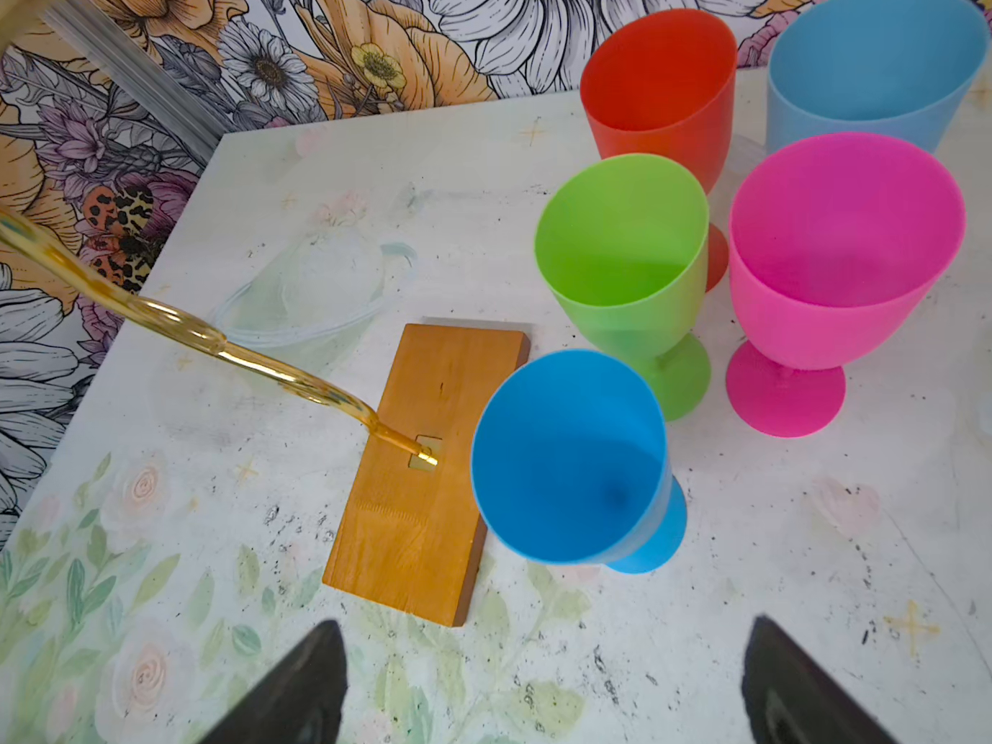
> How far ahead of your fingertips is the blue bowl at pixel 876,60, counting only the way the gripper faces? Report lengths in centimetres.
approximately 23.1 cm
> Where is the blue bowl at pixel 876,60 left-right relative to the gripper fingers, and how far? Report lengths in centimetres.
17.8 cm to the right
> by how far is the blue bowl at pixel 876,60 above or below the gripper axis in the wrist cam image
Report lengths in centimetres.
10.9 cm up
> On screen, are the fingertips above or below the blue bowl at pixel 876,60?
below
